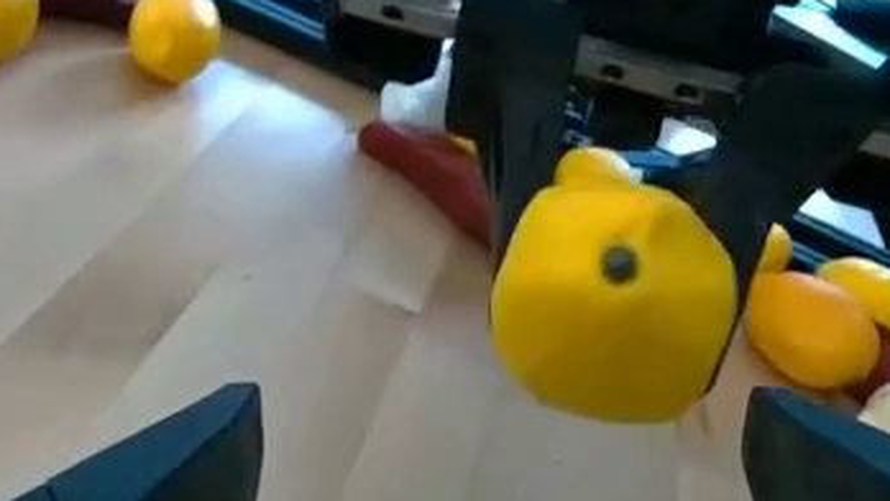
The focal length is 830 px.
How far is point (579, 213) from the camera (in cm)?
15.5
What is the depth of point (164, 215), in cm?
39.8
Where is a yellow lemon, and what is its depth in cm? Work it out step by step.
Location: (615, 285)
Edges: (492, 302), (735, 302)
Size in the image = 735 - 492 = 243 px
Physical size: about 4.6 cm
Distance = focal length * physical size / size in the image = 830 * 4.6 / 243 = 15.7 cm
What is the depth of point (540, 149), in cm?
19.5
